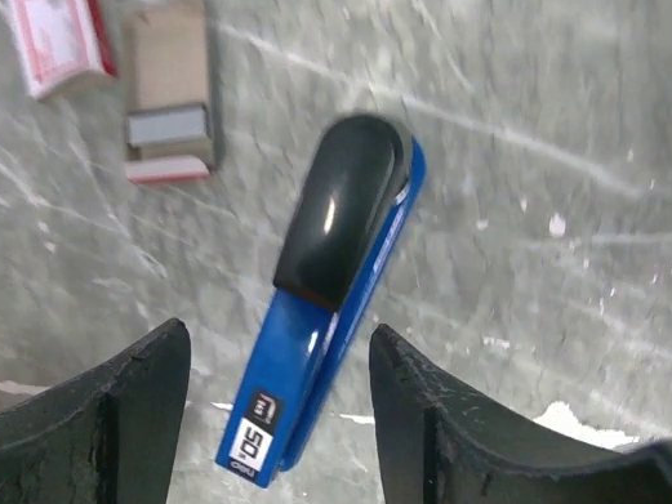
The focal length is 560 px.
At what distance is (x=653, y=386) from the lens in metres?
0.22

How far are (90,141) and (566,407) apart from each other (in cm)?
23.9

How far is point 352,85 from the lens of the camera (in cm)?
24.0

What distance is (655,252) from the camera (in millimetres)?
223

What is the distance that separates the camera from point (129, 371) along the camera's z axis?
10.1cm

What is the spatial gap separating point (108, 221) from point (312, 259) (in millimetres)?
124

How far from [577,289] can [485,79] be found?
3.63 inches

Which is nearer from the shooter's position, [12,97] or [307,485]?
[307,485]

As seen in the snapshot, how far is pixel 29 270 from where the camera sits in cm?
26.0

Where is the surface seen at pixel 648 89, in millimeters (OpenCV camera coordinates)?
(121, -63, 224)

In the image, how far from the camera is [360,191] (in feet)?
0.57

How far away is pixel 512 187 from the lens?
0.23 metres

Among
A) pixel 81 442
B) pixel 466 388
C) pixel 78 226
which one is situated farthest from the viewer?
pixel 78 226

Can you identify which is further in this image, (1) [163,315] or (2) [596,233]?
(1) [163,315]

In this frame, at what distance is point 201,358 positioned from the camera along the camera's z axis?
248 mm

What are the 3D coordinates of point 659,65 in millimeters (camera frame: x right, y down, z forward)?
(125, -72, 223)

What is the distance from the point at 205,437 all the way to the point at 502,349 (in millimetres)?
135

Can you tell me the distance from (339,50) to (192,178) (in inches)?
3.34

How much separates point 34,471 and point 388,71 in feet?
0.70

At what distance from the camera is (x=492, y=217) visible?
0.759ft

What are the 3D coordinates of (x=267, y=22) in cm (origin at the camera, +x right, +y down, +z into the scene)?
(-3.0, -10.0, 24.5)

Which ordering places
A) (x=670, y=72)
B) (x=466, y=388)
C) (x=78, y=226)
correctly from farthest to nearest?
(x=78, y=226) → (x=670, y=72) → (x=466, y=388)
